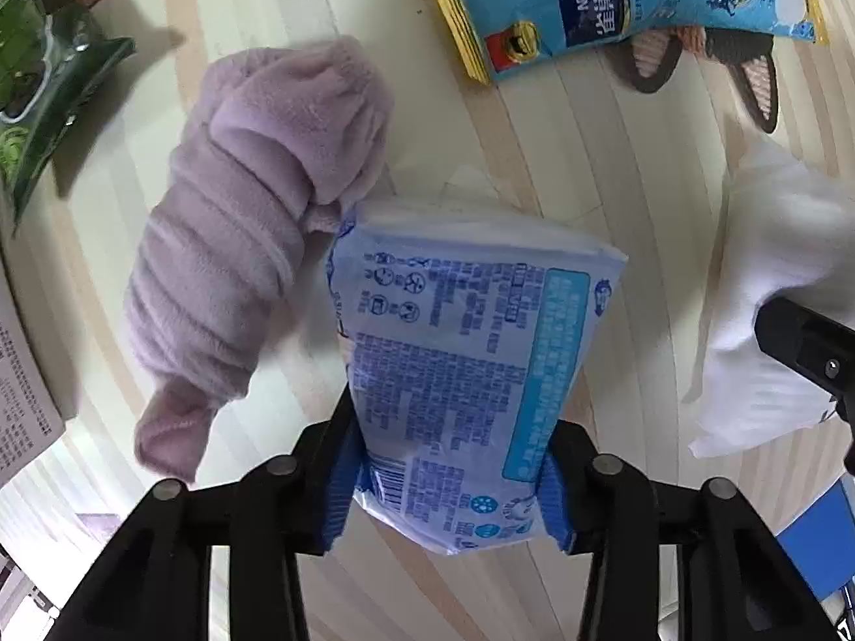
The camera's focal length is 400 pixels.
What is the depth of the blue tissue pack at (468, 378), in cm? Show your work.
Physical span: about 5.3 cm
Edges: (340, 336), (561, 409)
Apparent span = sqrt((561 - 340)^2 + (409 - 336)^2) = 233 px
Depth = focal length * physical span / apparent span = 400 * 5.3 / 233 = 9.1 cm
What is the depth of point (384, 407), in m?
0.090
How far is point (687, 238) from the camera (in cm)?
11.1
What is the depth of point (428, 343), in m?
0.086
